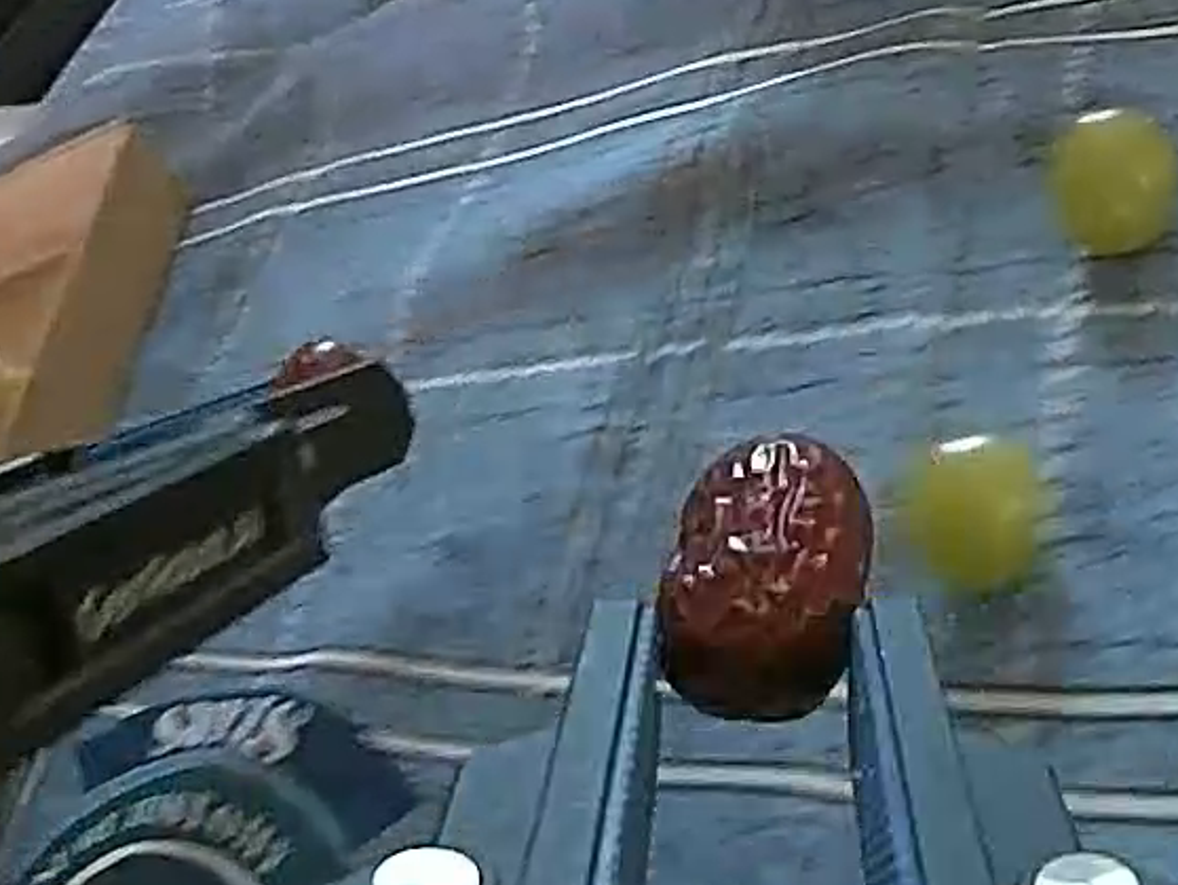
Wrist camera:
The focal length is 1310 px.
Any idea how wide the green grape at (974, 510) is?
2.0 centimetres
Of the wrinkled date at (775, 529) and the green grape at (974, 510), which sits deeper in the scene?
the green grape
